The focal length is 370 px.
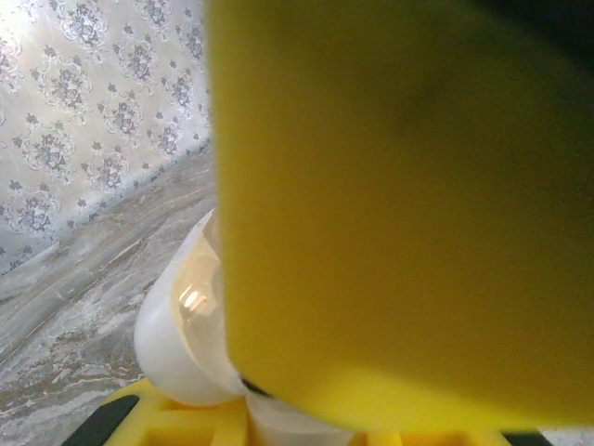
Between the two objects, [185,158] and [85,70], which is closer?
[85,70]

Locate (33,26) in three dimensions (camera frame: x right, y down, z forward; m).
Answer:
(-0.315, -0.237, 0.435)

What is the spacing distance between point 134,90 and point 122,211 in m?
0.190

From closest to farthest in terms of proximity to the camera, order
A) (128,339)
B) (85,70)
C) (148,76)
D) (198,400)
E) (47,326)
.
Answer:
(198,400) < (128,339) < (47,326) < (85,70) < (148,76)

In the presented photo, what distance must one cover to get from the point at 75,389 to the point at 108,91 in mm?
404

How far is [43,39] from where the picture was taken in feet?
1.458

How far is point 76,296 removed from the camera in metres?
0.398

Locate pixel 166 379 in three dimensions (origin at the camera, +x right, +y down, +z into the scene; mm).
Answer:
(-21, 25, 58)

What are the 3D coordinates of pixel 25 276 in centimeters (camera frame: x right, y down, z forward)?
(-32.5, 6.4, 43.4)

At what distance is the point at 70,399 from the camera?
11.98 inches

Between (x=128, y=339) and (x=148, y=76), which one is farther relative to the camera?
(x=148, y=76)

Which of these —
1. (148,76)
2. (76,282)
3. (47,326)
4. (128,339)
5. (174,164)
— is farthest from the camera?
(174,164)

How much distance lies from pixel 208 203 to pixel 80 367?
0.255m

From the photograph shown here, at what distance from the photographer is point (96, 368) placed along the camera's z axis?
324mm

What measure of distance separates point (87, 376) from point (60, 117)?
344 millimetres

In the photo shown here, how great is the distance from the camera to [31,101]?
448 millimetres

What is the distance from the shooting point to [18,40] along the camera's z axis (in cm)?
42.5

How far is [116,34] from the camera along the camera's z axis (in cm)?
51.5

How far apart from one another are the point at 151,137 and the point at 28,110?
0.178 m

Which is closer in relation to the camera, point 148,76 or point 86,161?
point 86,161

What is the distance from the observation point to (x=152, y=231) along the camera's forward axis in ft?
1.561

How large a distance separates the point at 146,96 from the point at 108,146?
10.2 centimetres

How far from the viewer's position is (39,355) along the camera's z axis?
0.342m
